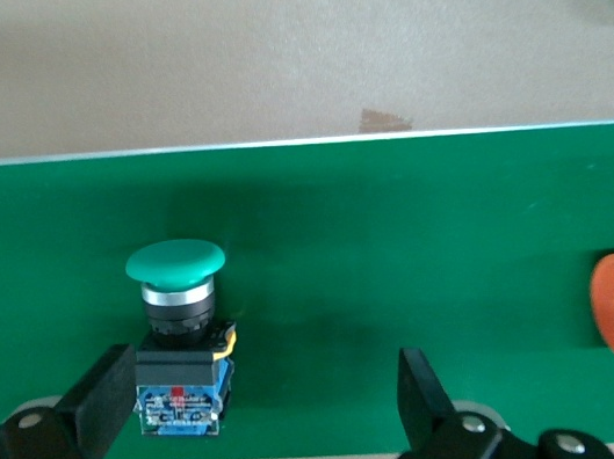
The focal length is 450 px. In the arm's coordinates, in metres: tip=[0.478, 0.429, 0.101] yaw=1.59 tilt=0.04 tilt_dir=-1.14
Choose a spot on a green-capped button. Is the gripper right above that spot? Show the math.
Green-capped button: pixel (175, 322)
Going straight down, the gripper lands at: (278, 321)
Error right in the picture ≈ -0.039 m
Error up in the picture ≈ 0.009 m
Picture right, in the arm's axes = (cos(yaw), sin(yaw)) = (cos(1.59), sin(1.59)) = (-0.019, 1.000)
Picture up, in the arm's axes = (-sin(yaw), cos(yaw)) = (-1.000, -0.019)
Move = error right × picture right + error up × picture up = -0.039 × (-0.019, 1.000) + 0.009 × (-1.000, -0.019) = (-0.008, -0.039) m
New position = tip + move = (0.478, 0.429) + (-0.008, -0.039) = (0.470, 0.390) m
Length of the move = √((-0.008)² + (-0.039)²) = 0.040 m
Lined up (within 0.02 m)? 0.040 ≥ 0.02, so no
